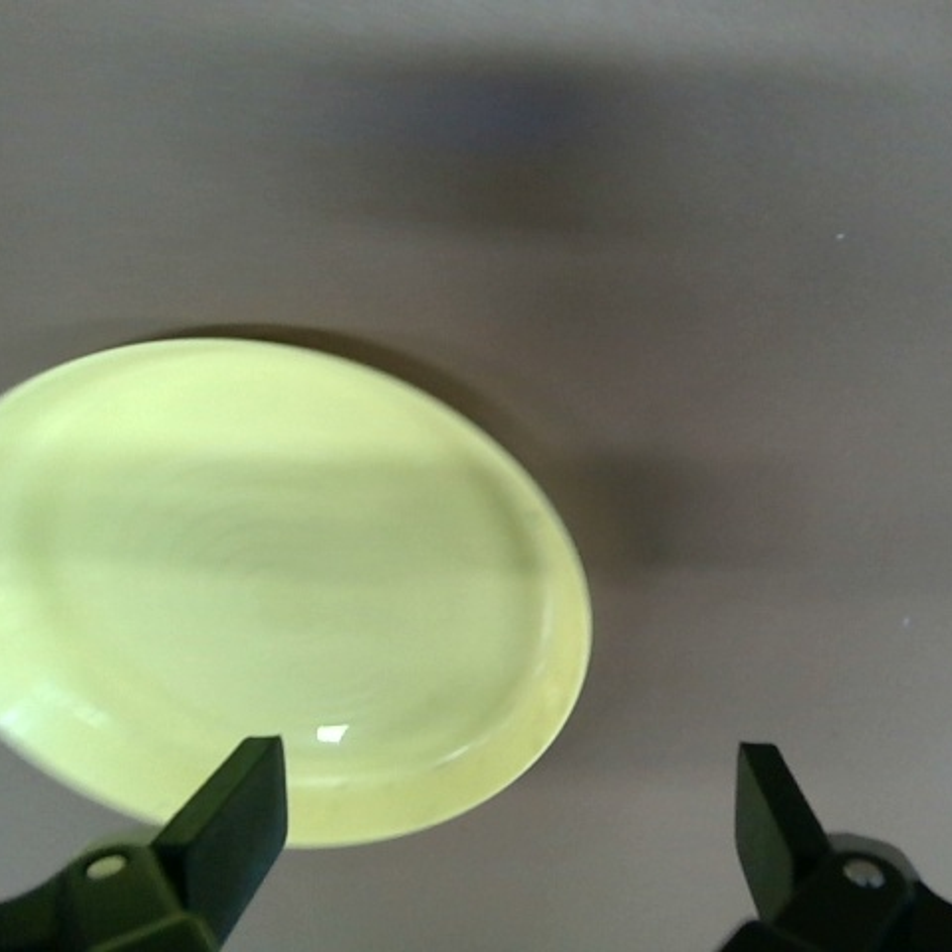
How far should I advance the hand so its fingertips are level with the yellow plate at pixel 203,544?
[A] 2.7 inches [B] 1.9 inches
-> [A]
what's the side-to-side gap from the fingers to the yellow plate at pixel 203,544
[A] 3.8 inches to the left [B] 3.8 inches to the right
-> [A]
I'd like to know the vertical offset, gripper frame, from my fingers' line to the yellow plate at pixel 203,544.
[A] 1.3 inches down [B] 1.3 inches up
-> [B]
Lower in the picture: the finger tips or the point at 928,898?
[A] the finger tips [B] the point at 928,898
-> [B]
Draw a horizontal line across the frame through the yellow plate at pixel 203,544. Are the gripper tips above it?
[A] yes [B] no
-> [B]
